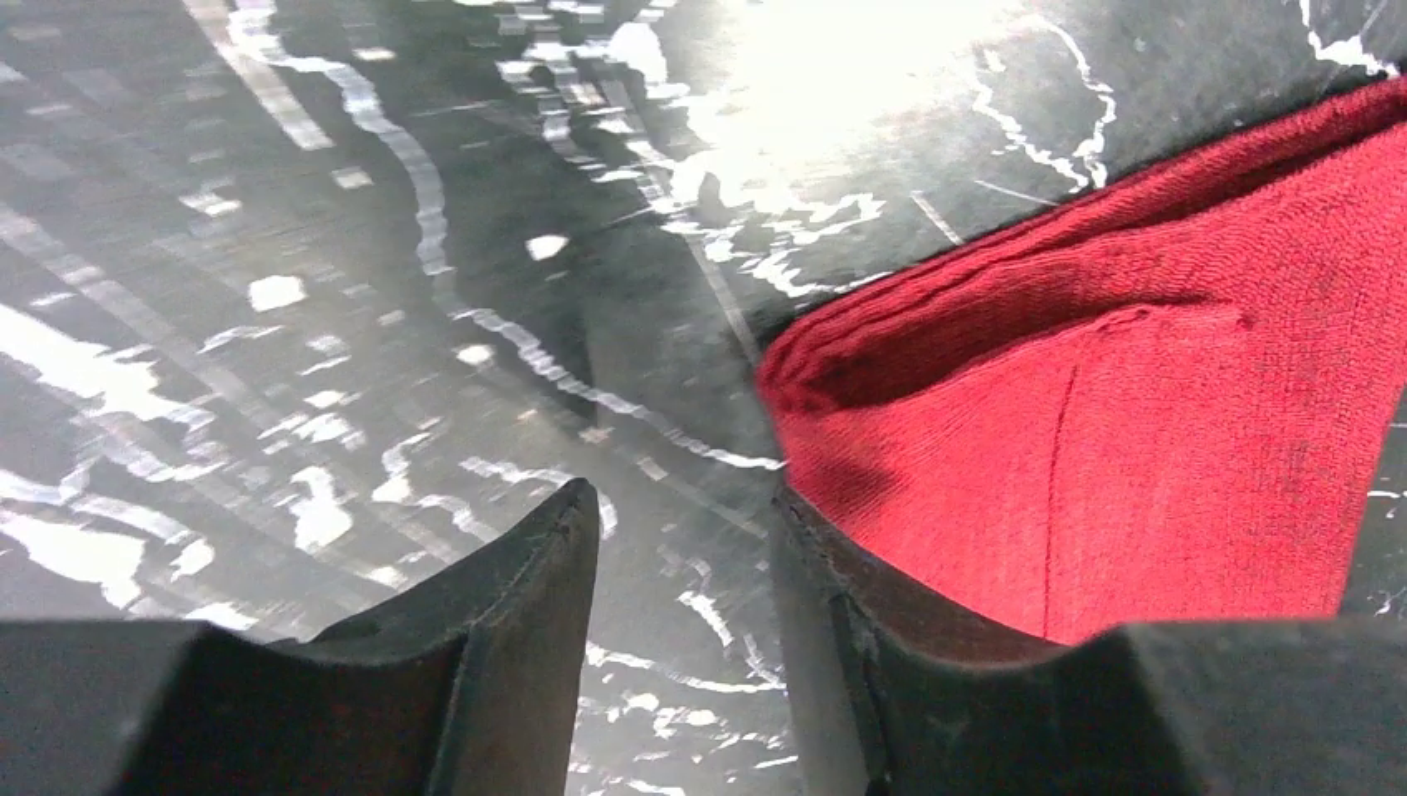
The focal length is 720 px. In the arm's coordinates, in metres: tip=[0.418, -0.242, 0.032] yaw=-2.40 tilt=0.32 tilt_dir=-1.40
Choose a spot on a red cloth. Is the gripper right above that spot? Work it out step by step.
Red cloth: pixel (1082, 410)
Going straight down, the gripper lands at: (667, 446)
Offset right in the image ≈ 0.093 m
Offset up in the image ≈ 0.008 m
Image right, in the arm's axes = (cos(yaw), sin(yaw)) = (cos(-2.40), sin(-2.40)) = (-0.737, -0.675)
Image up, in the arm's axes = (-sin(yaw), cos(yaw)) = (0.675, -0.737)
Move = offset right × image right + offset up × image up = 0.093 × (-0.737, -0.675) + 0.008 × (0.675, -0.737) = (-0.063, -0.069) m
Goal = tip + move = (0.418, -0.242) + (-0.063, -0.069) = (0.355, -0.311) m
Length of the move = √((-0.063)² + (-0.069)²) = 0.093 m
Lined up (within 0.02 m)? 0.093 ≥ 0.02, so no
